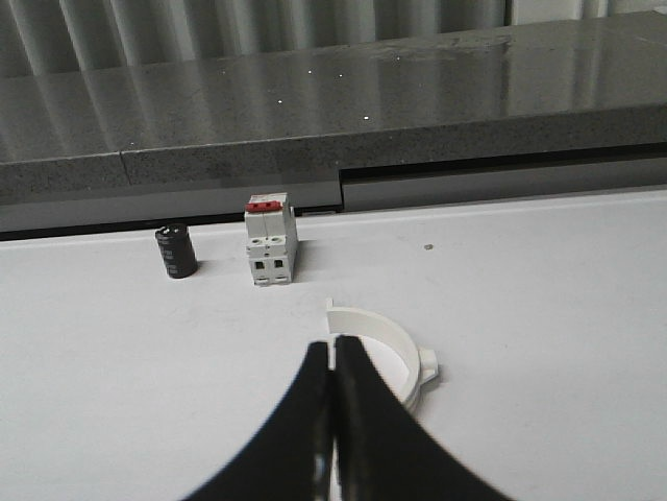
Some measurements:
**Exceeds 6 centimeters in width: the black cylinder at (172, 237)? Return a boolean.**
false

**How long is the black cylinder at (172, 237) in reality? Reply in plain English.**
The length of the black cylinder at (172, 237) is about 5.2 centimeters.

**Range to the black cylinder at (172, 237)? Reply in plain English.**
Looking through the camera, the black cylinder at (172, 237) is about 48.4 centimeters away.

